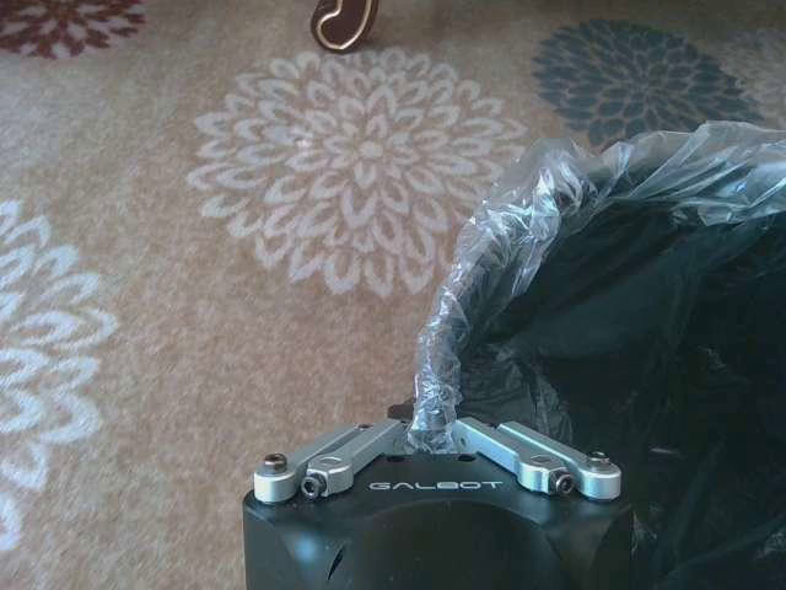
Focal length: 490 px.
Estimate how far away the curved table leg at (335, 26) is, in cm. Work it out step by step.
Physical span ~ 8.8 cm
Edge pixels: (311, 26), (371, 26)
Span in pixels = 371 - 311 = 60 px
Depth = focal length * physical span / span in pixels = 490 * 8.8 / 60 = 71.9 cm
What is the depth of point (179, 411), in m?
0.447
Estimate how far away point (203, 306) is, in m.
0.500
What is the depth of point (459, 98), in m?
0.704
